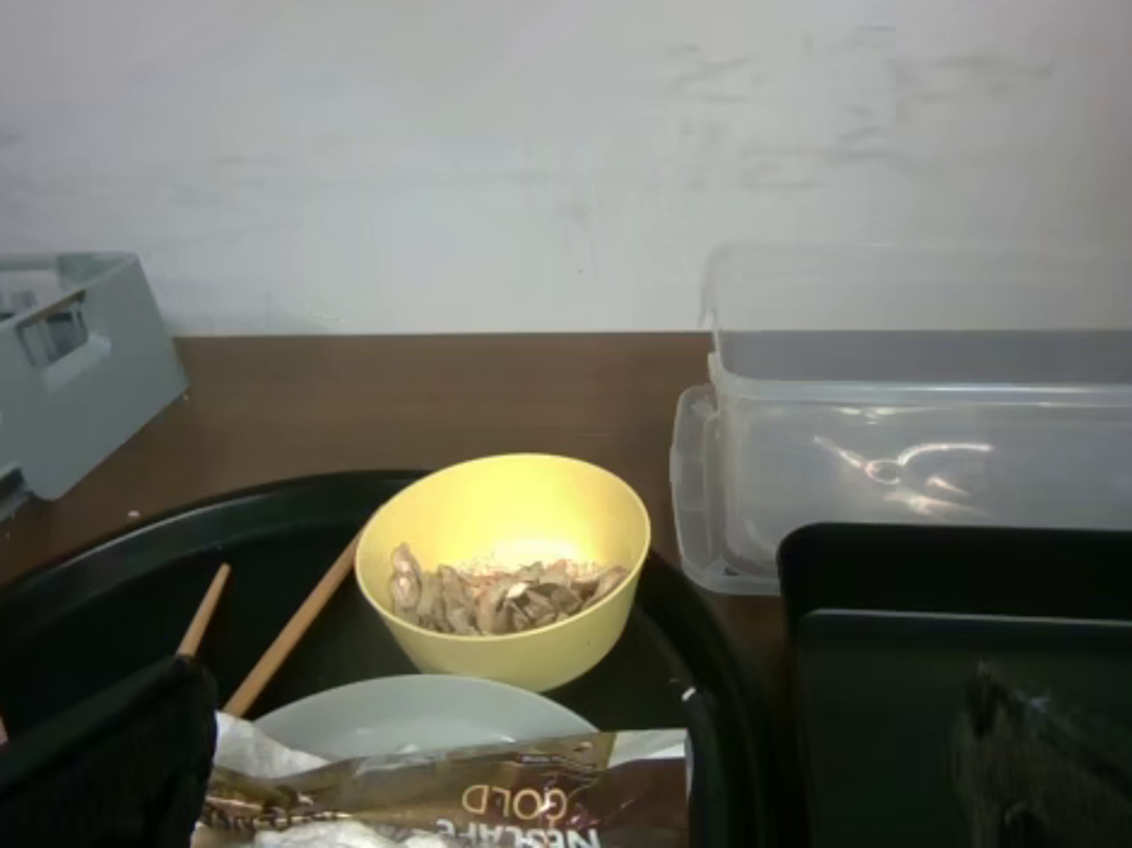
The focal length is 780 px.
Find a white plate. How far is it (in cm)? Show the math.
Pixel: (398, 714)
Edges: (259, 726), (551, 702)
Size in the image = √((551 − 259)² + (726 − 702)²) = 293 px
True size ≈ 10.4 cm
Distance = focal length × true size / size in the image = 780 × 10.4 / 293 = 27.7 cm
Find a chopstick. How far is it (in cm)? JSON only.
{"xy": [275, 656], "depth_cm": 32.6}
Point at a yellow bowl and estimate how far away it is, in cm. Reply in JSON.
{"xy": [521, 509], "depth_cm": 36.7}
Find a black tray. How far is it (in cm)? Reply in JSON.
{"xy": [92, 617], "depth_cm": 36.5}
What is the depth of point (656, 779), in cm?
22.1
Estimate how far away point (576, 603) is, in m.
0.307
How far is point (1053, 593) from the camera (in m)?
0.322
